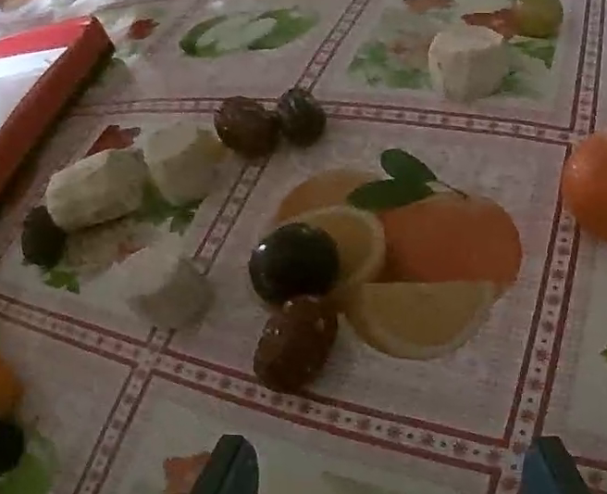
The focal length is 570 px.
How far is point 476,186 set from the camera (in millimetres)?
188

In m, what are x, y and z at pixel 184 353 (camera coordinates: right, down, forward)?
(-0.039, 0.034, 0.181)

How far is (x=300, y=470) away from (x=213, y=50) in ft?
0.746

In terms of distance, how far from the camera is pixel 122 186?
21.9cm

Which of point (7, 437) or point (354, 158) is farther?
point (354, 158)

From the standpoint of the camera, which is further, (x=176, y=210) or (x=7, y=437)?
(x=176, y=210)

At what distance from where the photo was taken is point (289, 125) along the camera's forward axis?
0.704 feet

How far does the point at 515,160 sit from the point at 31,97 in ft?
0.786

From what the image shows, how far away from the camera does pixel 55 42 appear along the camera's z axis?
1.118ft

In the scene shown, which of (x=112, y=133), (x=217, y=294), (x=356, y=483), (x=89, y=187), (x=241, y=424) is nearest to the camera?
(x=356, y=483)

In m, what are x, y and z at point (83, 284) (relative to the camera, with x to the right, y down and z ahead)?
(-0.088, 0.013, 0.215)

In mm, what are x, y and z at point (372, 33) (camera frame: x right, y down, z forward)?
(31, -104, 262)

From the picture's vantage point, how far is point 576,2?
243 millimetres

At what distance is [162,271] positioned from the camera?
0.572 ft

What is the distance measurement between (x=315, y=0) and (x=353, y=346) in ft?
0.698

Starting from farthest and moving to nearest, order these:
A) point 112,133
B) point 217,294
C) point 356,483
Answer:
point 112,133
point 217,294
point 356,483

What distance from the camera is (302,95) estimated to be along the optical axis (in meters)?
0.217

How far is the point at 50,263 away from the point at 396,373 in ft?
0.515

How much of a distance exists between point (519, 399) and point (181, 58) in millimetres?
249

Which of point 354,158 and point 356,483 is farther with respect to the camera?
point 354,158

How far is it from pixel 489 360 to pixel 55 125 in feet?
0.883

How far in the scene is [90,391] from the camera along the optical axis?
0.602 ft

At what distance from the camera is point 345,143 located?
0.716 ft
